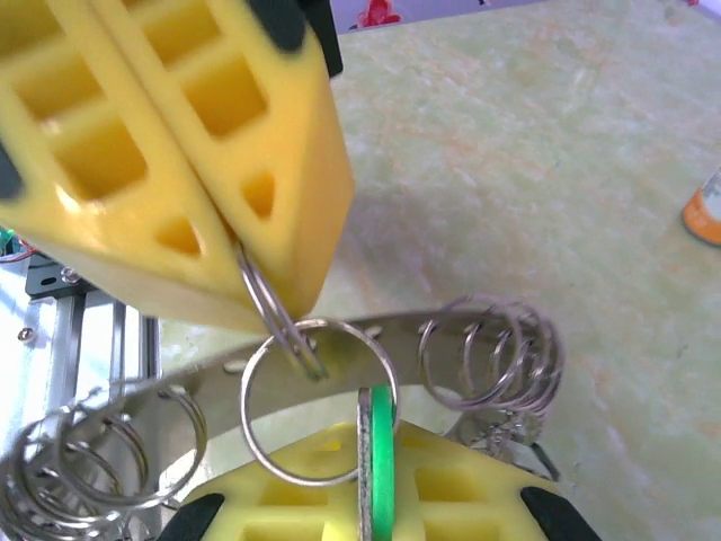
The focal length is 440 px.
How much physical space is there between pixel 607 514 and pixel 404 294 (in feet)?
0.573

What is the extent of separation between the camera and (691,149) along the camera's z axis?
0.410 m

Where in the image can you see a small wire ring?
(274, 312)

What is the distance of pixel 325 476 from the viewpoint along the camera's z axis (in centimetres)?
7.0

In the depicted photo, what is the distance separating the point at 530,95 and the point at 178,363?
1.415 feet

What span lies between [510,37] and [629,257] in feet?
1.154

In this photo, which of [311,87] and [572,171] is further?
[572,171]

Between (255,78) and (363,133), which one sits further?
(363,133)

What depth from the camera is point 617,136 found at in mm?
424

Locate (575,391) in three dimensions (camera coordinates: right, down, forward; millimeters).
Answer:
(132, 75, 273)

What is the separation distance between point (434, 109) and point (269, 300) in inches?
17.38

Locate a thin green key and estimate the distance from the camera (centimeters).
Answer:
[380, 451], 6.2 centimeters

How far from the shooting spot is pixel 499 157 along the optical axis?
1.341 feet

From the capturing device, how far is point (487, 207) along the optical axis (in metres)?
0.370

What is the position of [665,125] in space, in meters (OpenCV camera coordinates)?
(0.301, -0.145, 0.433)

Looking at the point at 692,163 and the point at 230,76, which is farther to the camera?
the point at 692,163

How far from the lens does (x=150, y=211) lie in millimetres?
57

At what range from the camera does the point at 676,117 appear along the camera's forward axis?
17.34 inches

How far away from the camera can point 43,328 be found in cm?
30.6
